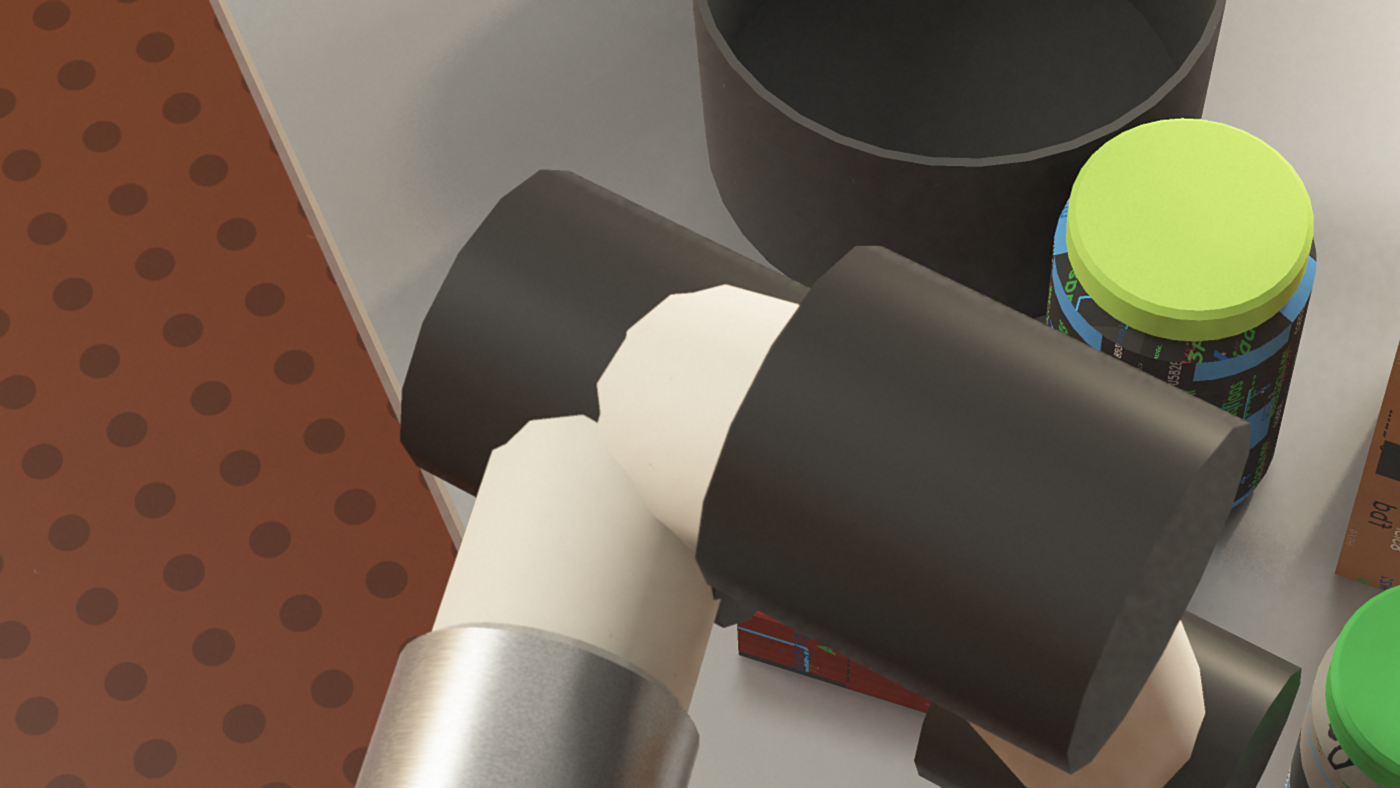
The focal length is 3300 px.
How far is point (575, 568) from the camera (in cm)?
63.9
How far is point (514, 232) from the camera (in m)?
0.669
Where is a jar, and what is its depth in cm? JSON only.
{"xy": [1191, 268], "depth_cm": 93.5}
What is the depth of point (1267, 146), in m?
0.956
